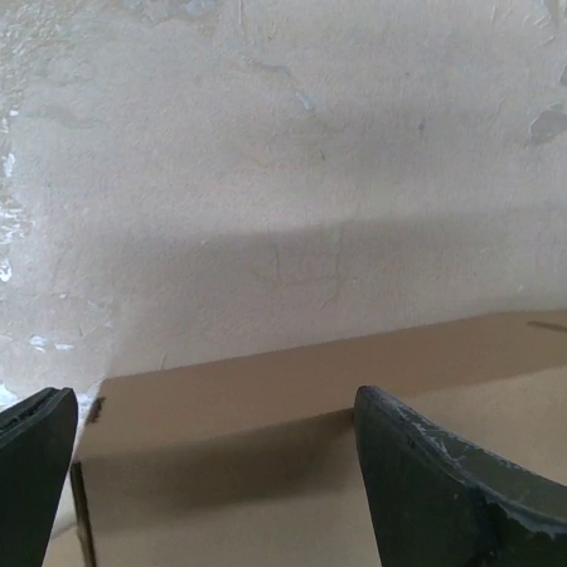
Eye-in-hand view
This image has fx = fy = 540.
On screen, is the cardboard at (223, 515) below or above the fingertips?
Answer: below
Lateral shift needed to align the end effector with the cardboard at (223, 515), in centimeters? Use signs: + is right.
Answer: 0.3
